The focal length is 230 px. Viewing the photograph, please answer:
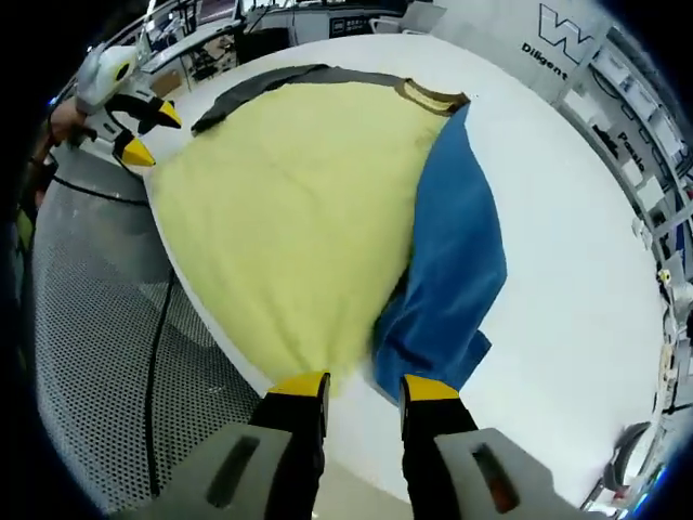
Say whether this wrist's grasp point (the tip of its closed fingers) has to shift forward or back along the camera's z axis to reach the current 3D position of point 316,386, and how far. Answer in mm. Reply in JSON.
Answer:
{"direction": "back", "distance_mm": 37}

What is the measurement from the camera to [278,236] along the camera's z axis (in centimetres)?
14.2

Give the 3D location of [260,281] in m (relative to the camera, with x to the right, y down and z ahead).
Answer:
(-0.062, 0.007, 0.133)

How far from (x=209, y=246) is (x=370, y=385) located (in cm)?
14.4

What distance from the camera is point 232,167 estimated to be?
0.16 metres

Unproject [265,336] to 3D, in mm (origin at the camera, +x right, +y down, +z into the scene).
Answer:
(-56, 40, 125)

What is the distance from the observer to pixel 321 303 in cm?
13.2

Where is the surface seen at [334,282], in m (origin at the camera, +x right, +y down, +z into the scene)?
(-0.015, 0.007, 0.135)

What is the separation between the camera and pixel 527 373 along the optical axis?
0.395ft

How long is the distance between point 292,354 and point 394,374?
0.06m

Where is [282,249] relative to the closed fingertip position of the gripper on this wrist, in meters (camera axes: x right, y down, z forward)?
(-0.061, -0.068, 0.012)

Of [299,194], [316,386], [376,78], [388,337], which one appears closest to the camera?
[316,386]

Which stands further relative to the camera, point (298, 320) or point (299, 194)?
point (299, 194)

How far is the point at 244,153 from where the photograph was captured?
0.16m

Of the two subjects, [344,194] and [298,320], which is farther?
[344,194]

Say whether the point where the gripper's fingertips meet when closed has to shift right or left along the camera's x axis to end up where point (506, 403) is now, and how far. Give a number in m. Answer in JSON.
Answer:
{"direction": "right", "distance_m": 0.089}

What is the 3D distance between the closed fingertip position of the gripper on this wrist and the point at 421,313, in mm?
39

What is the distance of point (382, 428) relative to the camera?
0.11 metres

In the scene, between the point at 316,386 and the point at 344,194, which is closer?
the point at 316,386

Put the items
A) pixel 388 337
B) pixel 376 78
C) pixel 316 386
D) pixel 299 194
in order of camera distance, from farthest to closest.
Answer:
pixel 376 78 > pixel 299 194 > pixel 388 337 > pixel 316 386

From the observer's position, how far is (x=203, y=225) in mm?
144

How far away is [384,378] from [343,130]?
0.19 meters

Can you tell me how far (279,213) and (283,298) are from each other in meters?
0.06

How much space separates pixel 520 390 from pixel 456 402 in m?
0.09

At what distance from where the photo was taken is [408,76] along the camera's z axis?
0.20 metres

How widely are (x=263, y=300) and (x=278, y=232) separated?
4.6cm

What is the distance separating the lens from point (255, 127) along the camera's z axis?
17.2 centimetres
